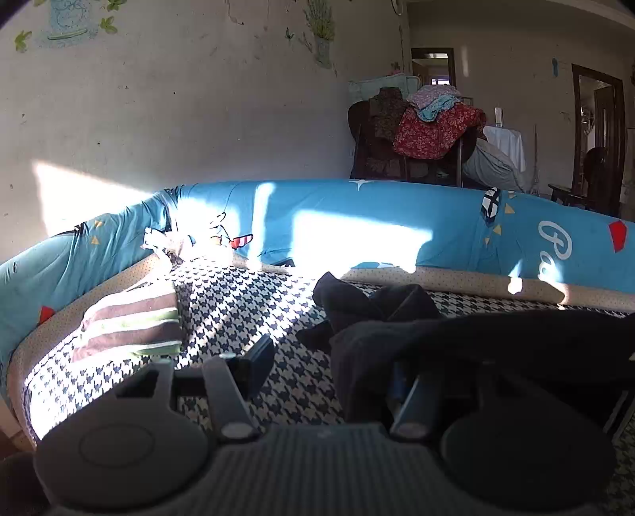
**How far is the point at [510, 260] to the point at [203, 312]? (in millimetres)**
541

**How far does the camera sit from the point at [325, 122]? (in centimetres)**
134.6

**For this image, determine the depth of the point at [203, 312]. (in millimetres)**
462

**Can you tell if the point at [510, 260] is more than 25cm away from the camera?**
yes

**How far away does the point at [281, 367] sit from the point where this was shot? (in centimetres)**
36.0

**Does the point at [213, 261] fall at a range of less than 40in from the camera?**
yes

